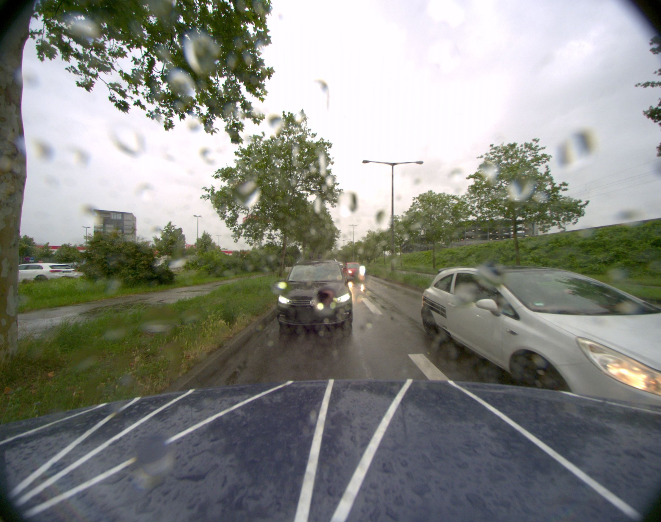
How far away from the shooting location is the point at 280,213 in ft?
43.9

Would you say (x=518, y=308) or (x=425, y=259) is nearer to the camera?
(x=518, y=308)

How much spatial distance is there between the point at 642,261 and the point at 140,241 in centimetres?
3899

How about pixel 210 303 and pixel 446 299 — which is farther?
pixel 210 303

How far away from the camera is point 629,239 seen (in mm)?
23205

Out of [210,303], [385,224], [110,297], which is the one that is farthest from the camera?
[385,224]

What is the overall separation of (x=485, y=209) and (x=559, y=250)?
16.8 metres

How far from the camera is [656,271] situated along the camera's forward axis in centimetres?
1820

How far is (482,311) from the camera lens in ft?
9.75

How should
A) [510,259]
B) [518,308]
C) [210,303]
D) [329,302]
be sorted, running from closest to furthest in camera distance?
[518,308], [329,302], [210,303], [510,259]

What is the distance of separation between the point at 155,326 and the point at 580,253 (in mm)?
38365

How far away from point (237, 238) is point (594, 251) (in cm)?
3627

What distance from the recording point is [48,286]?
478 inches

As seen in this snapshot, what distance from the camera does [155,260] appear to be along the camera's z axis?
14.5 meters

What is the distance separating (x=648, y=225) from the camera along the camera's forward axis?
75.6ft

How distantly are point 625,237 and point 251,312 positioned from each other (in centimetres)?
3630

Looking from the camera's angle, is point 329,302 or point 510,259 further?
point 510,259

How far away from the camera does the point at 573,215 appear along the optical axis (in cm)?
1755

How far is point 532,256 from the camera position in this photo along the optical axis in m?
31.2

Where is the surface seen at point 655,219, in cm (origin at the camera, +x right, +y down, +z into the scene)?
(3527, -478, 2529)

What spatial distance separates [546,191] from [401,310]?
1490 centimetres

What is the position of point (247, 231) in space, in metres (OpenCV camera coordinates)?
(-5.91, -2.23, 16.30)

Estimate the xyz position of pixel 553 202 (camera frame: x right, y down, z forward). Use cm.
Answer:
(1468, -404, 1534)
